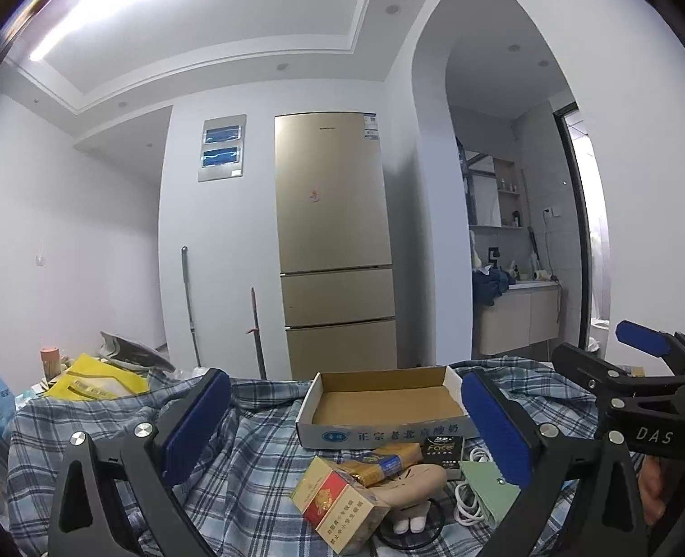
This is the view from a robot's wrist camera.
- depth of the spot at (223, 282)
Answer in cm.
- ~167.1 cm
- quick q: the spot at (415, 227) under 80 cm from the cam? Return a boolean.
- False
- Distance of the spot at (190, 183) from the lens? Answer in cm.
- ~163.3 cm
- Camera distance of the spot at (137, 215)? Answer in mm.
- ~2736 mm
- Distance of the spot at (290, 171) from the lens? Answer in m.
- ~1.222 m
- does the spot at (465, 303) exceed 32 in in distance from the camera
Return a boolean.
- True
